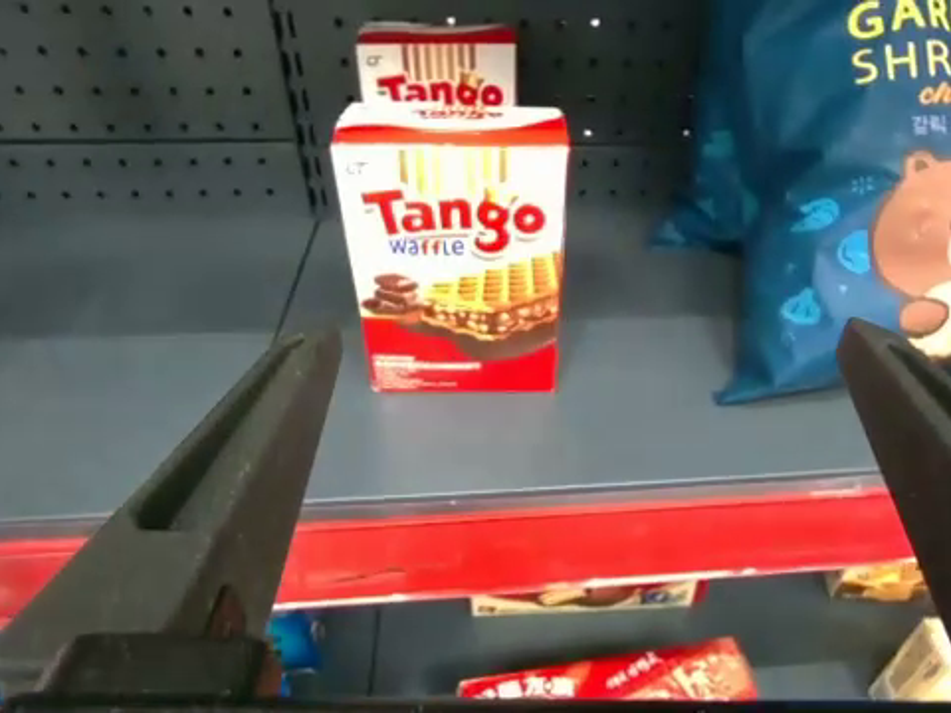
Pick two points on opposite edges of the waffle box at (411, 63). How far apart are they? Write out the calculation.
True size ≈ 9.6 cm
Edge pixels: (356, 61), (515, 67)
Apparent size = √((515 - 356)² + (67 - 61)²) = 159 px
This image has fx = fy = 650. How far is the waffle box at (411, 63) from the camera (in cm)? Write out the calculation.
Distance = focal length × true size / apparent size = 650 × 9.6 / 159 = 39.2 cm
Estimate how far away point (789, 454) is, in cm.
30.3
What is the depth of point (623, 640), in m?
0.585
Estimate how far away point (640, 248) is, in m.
0.443
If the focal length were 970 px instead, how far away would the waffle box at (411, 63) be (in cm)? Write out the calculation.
Distance = focal length × true size / apparent size = 970 × 9.6 / 159 = 58.6 cm
